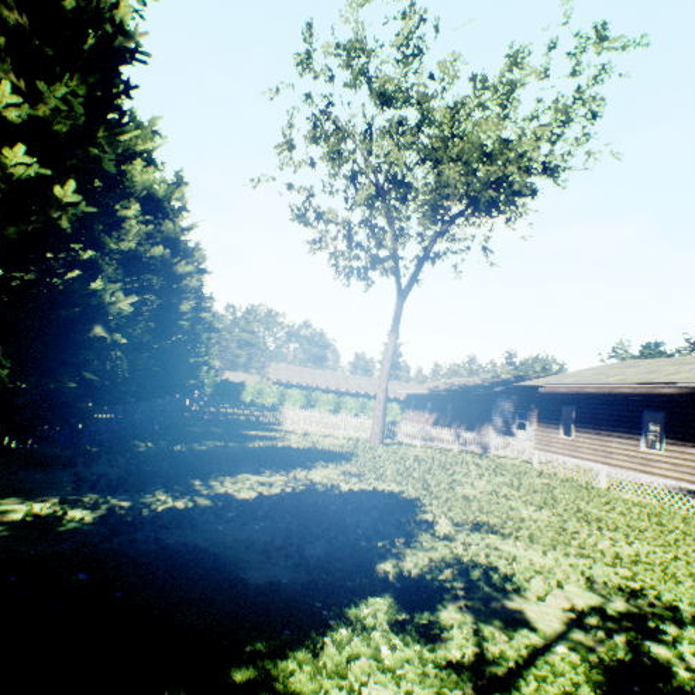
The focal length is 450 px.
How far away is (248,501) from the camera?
8657 millimetres

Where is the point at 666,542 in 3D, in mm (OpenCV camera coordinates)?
(7378, 4506, 10326)

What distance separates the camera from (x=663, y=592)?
22.2 feet

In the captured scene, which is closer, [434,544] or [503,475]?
[434,544]

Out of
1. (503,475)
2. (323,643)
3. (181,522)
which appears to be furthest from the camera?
(503,475)

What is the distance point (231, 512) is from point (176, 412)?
1606 centimetres

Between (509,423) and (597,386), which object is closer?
(597,386)

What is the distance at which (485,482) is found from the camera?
53.0 ft

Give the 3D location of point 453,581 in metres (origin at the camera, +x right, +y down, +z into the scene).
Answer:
(1.44, 3.19, 6.13)

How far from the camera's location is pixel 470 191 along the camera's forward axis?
81.2ft

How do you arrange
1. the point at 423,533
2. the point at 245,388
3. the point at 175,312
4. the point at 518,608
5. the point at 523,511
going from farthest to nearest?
1. the point at 245,388
2. the point at 175,312
3. the point at 523,511
4. the point at 423,533
5. the point at 518,608

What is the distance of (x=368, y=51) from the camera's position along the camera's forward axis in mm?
18872

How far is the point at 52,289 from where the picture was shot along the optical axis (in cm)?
982

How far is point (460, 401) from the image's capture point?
38540 millimetres

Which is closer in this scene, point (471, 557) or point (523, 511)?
point (471, 557)

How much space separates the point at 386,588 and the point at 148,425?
13.7 m

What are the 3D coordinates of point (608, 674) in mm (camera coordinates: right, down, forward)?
(2532, 3174, 4344)

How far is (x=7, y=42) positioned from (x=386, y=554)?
32.0ft

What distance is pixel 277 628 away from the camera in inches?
162

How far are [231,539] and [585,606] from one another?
489 centimetres

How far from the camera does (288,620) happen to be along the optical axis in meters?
4.39

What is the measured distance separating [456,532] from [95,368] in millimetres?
7527

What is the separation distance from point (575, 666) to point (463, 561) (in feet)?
8.72
